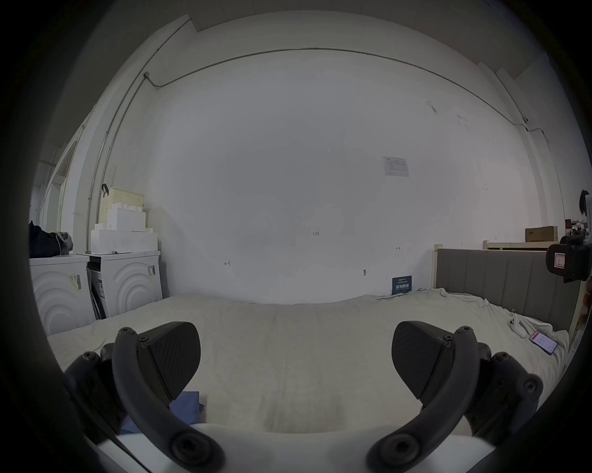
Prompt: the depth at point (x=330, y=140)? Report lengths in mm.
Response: 1189 millimeters

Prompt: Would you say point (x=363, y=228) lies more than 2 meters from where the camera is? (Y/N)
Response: N

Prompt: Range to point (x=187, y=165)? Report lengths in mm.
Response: 1242 millimeters

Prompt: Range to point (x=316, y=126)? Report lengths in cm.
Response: 120 centimeters

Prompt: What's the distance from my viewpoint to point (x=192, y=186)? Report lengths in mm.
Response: 1234 millimeters

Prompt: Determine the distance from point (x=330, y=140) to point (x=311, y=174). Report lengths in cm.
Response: 33 centimeters

